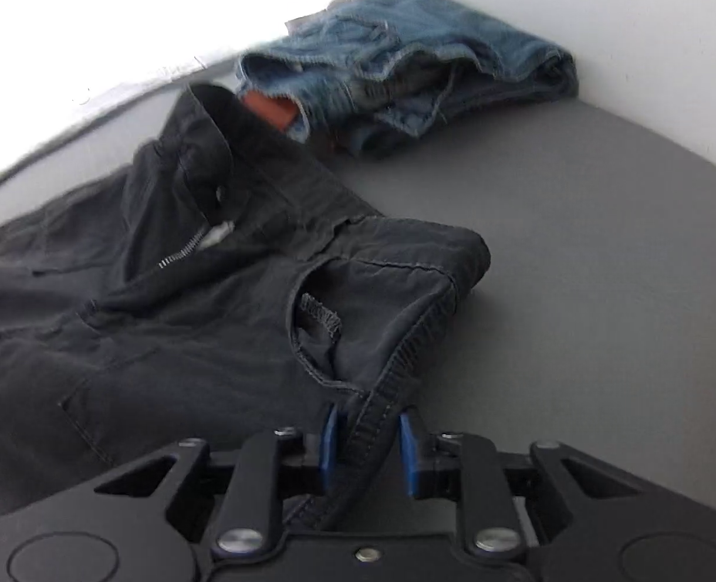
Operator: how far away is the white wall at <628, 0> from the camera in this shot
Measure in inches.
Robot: About 12.8 inches
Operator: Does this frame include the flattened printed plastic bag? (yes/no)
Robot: No
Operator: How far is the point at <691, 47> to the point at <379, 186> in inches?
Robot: About 14.6 inches
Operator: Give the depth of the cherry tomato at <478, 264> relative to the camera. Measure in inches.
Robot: Not in frame
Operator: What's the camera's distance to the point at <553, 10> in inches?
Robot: About 16.2 inches
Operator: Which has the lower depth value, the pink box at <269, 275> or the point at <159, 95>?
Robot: Not in the image
